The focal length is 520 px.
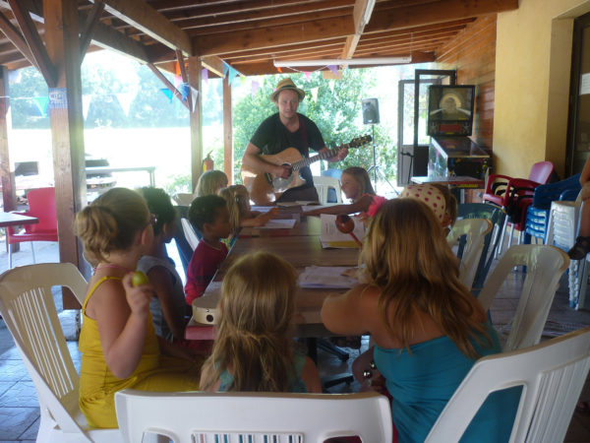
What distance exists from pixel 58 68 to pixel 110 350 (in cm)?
298

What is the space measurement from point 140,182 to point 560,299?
1309 centimetres

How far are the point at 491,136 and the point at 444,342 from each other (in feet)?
24.4

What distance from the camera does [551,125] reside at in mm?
5703

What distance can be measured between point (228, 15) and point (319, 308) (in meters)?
5.66

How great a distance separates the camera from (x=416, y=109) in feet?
29.6

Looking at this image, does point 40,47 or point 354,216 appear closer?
point 354,216

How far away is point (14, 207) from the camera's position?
7141 millimetres

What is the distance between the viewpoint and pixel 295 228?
2939 millimetres

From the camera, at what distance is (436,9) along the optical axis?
754 cm

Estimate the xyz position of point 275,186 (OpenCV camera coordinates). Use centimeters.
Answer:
(-17, -30, 450)

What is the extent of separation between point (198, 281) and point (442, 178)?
449 centimetres

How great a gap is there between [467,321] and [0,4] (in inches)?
179

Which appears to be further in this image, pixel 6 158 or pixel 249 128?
pixel 249 128

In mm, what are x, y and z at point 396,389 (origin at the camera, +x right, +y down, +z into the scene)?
(261, 430, 1336)

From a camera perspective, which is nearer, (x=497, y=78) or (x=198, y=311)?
(x=198, y=311)

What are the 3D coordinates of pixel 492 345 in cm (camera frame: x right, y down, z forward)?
(48, 30, 127)

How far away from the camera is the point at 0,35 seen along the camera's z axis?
604 cm

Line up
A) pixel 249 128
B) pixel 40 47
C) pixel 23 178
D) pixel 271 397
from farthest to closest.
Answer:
pixel 249 128
pixel 23 178
pixel 40 47
pixel 271 397

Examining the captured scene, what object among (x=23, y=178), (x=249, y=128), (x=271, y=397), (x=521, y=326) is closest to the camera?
(x=271, y=397)

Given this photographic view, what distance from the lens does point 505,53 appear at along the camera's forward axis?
698 cm

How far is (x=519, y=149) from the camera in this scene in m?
6.59

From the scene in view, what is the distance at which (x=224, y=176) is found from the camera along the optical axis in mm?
3633
